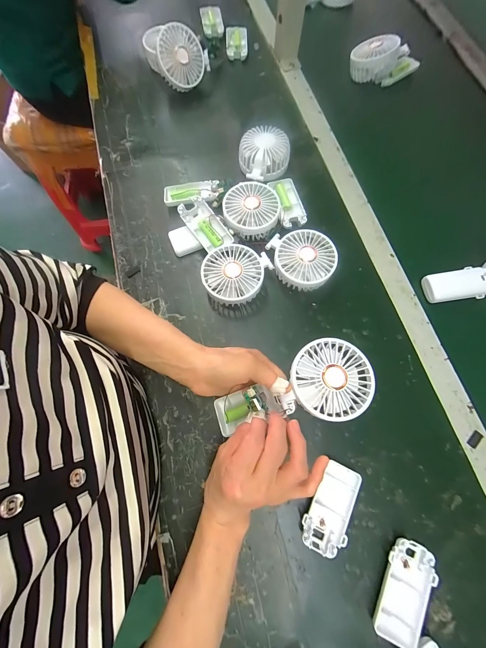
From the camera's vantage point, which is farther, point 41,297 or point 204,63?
point 204,63

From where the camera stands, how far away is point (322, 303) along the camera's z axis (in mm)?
385

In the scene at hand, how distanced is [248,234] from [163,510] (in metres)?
0.392

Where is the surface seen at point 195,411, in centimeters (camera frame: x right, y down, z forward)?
(-6.4, 11.7, 34.2)

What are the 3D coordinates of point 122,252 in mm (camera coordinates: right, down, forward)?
(-196, -116, 413)

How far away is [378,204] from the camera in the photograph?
778 millimetres

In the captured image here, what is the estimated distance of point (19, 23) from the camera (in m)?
0.565

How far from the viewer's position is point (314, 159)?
469mm

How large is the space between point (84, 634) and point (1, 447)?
13.7 cm

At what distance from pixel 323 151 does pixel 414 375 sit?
1.408 ft

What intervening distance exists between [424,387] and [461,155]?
2.170 ft

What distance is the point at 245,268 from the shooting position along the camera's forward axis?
0.354 m

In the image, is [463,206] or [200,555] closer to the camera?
[200,555]

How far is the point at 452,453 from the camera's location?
331 millimetres

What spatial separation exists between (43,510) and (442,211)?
100.3 centimetres

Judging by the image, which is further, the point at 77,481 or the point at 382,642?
the point at 382,642

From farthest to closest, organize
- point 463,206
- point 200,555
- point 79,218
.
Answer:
point 79,218, point 463,206, point 200,555

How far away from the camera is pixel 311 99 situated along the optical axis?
1.712ft

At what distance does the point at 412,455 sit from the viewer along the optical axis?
1.075 ft

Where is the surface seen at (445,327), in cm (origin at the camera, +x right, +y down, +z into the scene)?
(47.2, 0.7, 59.3)

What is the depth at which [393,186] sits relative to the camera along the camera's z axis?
737mm

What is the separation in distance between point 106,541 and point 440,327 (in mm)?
717

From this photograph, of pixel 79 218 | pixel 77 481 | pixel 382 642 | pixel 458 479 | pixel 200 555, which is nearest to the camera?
pixel 77 481
